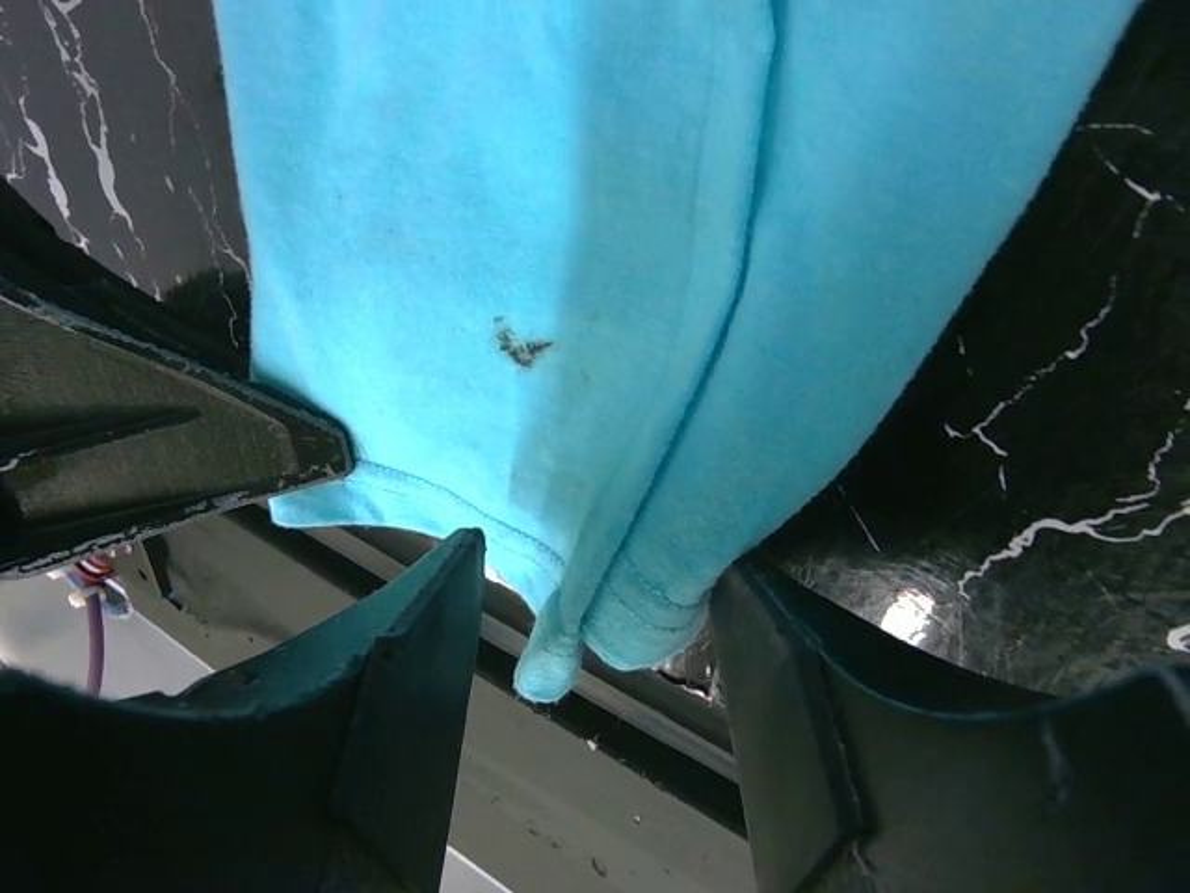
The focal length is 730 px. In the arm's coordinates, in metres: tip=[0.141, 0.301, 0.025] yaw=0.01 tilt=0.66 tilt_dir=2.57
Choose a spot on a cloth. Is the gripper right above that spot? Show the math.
Cloth: pixel (608, 265)
Going straight down, the gripper lands at: (593, 549)
Gap right in the picture ≈ 0.000 m
Gap up in the picture ≈ 0.056 m
Picture right, in the arm's axes = (cos(yaw), sin(yaw)) = (cos(0.01), sin(0.01)) = (1.000, 0.010)
Picture up, in the arm's axes = (-sin(yaw), cos(yaw)) = (-0.010, 1.000)
Move = gap right · picture right + gap up · picture up = 0.000 · (1.000, 0.010) + 0.056 · (-0.010, 1.000) = (-0.001, 0.056) m
Target = tip + move = (0.141, 0.301) + (-0.001, 0.056) = (0.140, 0.357) m
Distance to move = √((-0.001)² + 0.056²) = 0.056 m
Lined up (within 0.02 m)? 0.056 ≥ 0.02, so no
